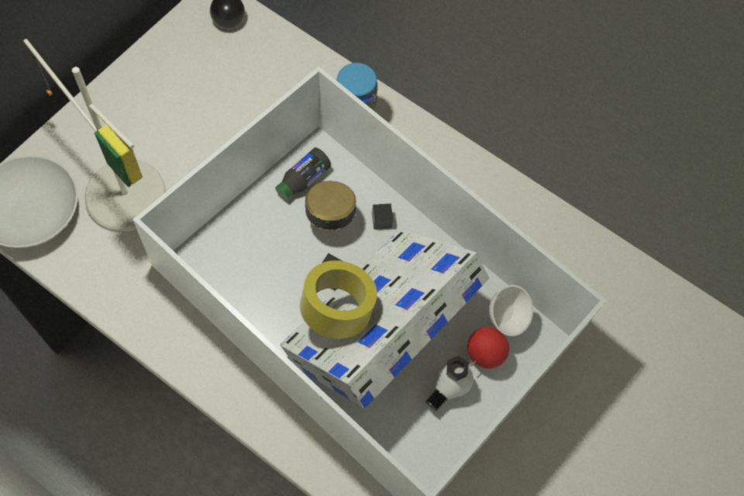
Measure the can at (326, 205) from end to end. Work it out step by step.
Physical size ≈ 8.3 cm
Edges: (305, 205), (356, 205)
Apparent size = 356 - 305 = 51 px
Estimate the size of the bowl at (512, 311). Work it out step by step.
Physical size ≈ 7.8 cm
Edges: (500, 288), (522, 331)
Apparent size = √((522 - 500)² + (331 - 288)²) = 48 px
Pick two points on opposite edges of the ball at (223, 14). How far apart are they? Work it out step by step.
Physical size ≈ 6.3 cm
Edges: (210, 14), (244, 14)
Apparent size = 244 - 210 = 34 px
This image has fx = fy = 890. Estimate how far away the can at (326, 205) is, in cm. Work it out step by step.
Distance from the camera = focal length × physical size / apparent size = 890 × 8.3 / 51 = 144.8 cm
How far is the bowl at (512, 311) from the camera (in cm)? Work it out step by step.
Distance from the camera = focal length × physical size / apparent size = 890 × 7.8 / 48 = 144.6 cm
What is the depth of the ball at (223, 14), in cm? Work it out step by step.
Distance from the camera = focal length × physical size / apparent size = 890 × 6.3 / 34 = 164.9 cm
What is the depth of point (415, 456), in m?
1.38
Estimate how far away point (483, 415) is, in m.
1.41
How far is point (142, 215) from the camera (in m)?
1.34
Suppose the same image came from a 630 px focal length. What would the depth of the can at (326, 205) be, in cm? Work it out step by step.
Distance from the camera = focal length × physical size / apparent size = 630 × 8.3 / 51 = 102.5 cm
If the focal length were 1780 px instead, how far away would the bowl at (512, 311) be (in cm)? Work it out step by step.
Distance from the camera = focal length × physical size / apparent size = 1780 × 7.8 / 48 = 289.2 cm
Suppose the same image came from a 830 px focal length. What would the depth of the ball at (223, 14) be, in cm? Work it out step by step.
Distance from the camera = focal length × physical size / apparent size = 830 × 6.3 / 34 = 153.8 cm
